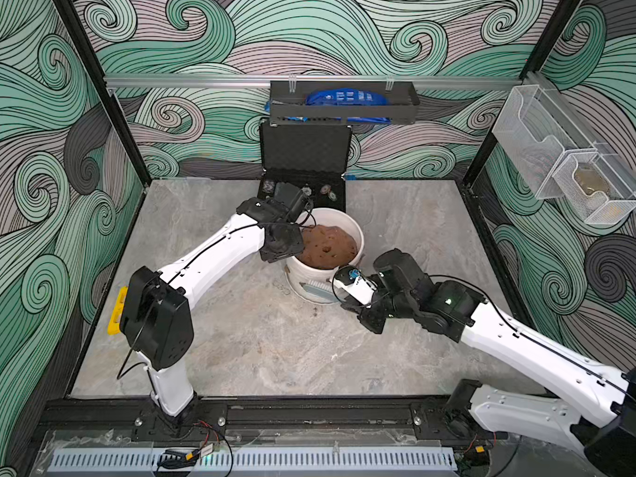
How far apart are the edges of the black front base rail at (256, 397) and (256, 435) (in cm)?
7.3
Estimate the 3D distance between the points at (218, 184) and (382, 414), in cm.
87.8
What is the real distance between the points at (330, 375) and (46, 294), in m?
0.683
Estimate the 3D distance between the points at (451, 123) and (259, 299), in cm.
81.9
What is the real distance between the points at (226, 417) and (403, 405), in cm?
39.9
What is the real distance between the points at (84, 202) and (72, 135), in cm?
17.6
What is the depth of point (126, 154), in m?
1.144
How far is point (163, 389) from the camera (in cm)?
56.2
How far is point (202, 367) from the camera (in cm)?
82.4
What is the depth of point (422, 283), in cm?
57.2
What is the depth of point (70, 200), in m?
0.858
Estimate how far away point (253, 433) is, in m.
0.737
